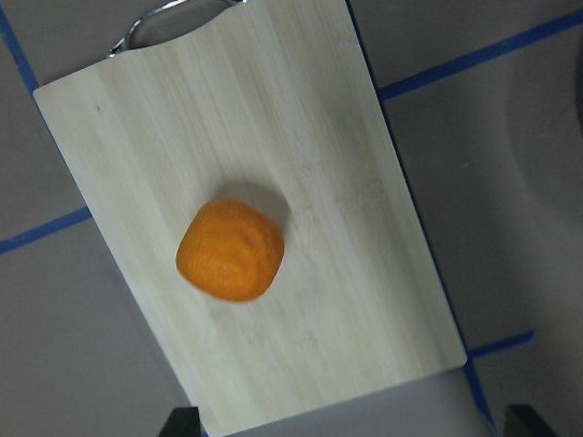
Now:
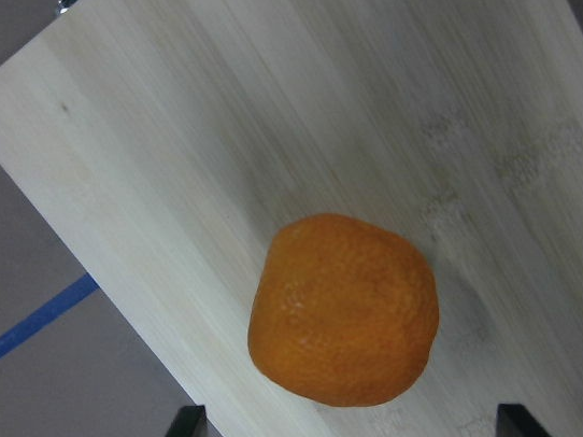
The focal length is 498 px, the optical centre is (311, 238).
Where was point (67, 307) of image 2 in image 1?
[67, 226]
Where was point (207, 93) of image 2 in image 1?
[183, 119]
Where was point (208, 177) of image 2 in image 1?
[174, 165]
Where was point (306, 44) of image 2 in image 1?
[243, 106]
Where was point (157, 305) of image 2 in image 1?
[126, 235]
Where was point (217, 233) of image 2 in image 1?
[172, 199]
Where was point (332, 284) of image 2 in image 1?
[228, 236]
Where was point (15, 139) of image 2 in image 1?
[63, 118]
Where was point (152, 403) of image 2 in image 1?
[107, 298]
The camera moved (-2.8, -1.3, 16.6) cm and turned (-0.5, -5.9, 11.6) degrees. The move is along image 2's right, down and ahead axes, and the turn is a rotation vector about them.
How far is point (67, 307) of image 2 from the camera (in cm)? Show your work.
Same point in image 1: (67, 226)
Lens distortion: small
Corrected for the turn = (67, 226) rotated by (0.5, 5.9, -11.6) degrees = (129, 264)
Shift in x = 129 - 67 = 62 px
Pixels from centre = 129 - 311 = -182 px
Depth = (focal length * move right - pixels from centre * move ahead) / shift = (498 * (-2.8) - (-182) * 16.6) / 62 = (-1394.4 - (-3021.2)) / 62 = 1626.8 / 62 = 26.2 cm
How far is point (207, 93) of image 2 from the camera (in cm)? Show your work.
Same point in image 1: (183, 119)
Lens distortion: small
Corrected for the turn = (183, 119) rotated by (0.5, 5.9, -11.6) degrees = (215, 140)
Shift in y = 140 - 93 = 47 px
Pixels from centre = 140 - 238 = -98 px
Depth = (focal length * move down - pixels from centre * move ahead) / shift = (498 * (-1.3) - (-98) * 16.6) / 47 = (-647.4 - (-1626.8)) / 47 = 979.4 / 47 = 20.8 cm
